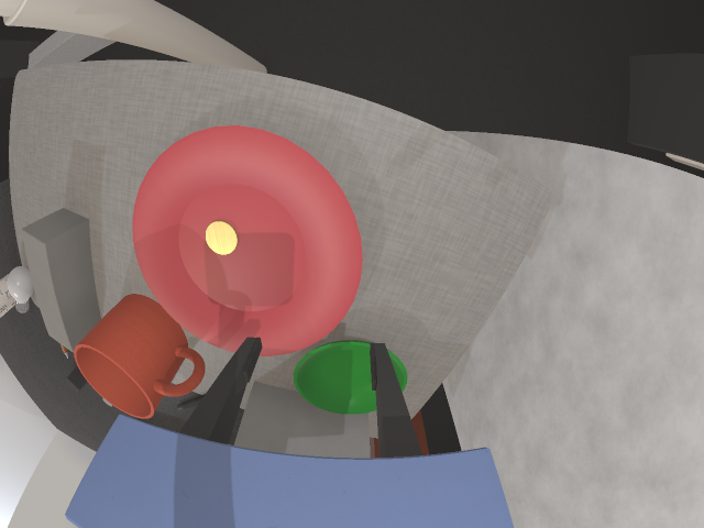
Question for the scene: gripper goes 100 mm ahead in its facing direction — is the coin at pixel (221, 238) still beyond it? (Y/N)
N.
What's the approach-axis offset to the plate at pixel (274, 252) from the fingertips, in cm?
About 6.9 cm.
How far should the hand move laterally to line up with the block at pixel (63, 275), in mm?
Left 235 mm.
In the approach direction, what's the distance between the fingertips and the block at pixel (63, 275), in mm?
About 30 mm.
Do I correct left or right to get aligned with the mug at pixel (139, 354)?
Left.
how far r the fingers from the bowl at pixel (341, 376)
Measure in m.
About 0.125 m.
